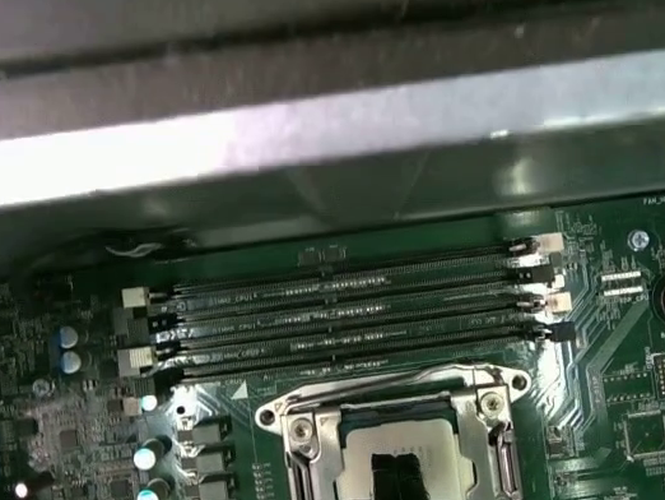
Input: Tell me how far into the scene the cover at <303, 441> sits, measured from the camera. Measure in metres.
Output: roughly 0.178 m
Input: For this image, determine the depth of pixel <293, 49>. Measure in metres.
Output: roughly 0.040 m
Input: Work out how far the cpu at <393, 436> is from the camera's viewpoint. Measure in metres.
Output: roughly 0.175 m
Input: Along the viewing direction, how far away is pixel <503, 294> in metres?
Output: roughly 0.181 m
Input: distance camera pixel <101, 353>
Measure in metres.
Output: roughly 0.191 m
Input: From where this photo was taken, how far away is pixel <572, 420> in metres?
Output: roughly 0.179 m
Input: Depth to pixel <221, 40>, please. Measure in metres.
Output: roughly 0.040 m
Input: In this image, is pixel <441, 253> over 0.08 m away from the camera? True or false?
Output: true
